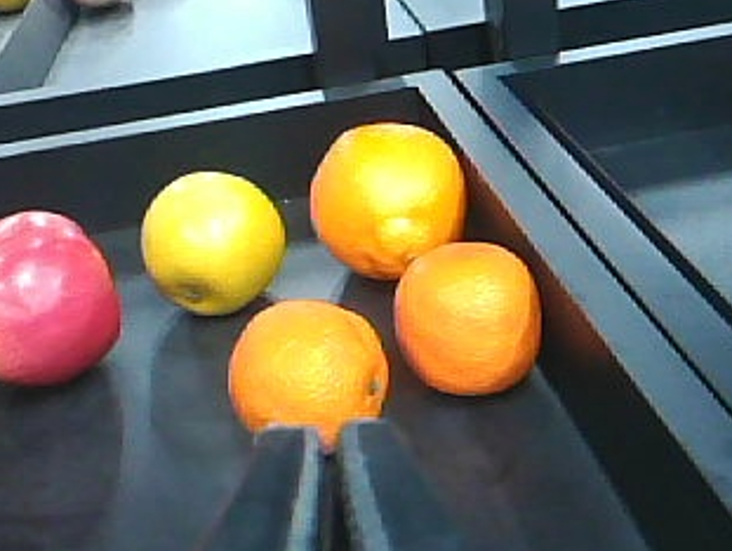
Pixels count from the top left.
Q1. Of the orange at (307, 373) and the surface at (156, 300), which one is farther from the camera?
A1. The surface at (156, 300)

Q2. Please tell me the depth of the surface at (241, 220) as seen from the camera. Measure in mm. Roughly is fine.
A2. ~663 mm

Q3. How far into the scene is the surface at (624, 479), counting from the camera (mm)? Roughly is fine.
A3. ~504 mm

